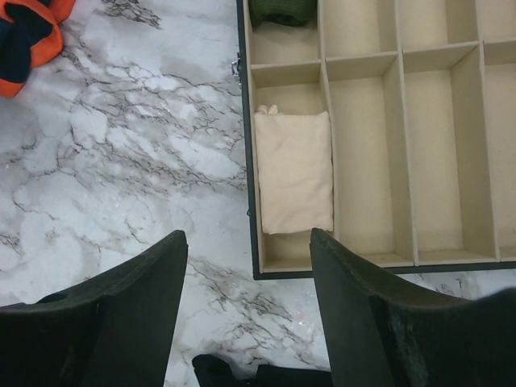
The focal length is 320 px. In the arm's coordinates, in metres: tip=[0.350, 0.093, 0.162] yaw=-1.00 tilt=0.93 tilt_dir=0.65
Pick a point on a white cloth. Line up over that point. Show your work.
White cloth: pixel (293, 143)
Spot straight below the gripper: (265, 227)
Error right in the image ≈ 0.022 m
Error up in the image ≈ 0.064 m
Image right, in the arm's axes = (cos(yaw), sin(yaw)) = (cos(-1.00), sin(-1.00)) = (0.540, -0.841)
Image up, in the arm's axes = (-sin(yaw), cos(yaw)) = (0.841, 0.540)
Move = error right × image right + error up × image up = 0.022 × (0.540, -0.841) + 0.064 × (0.841, 0.540) = (0.066, 0.016) m
New position = tip + move = (0.350, 0.093) + (0.066, 0.016) = (0.416, 0.109) m
Length of the move = √(0.066² + 0.016²) = 0.068 m
Lined up already (within 0.02 m)? 0.068 ≥ 0.02, so no
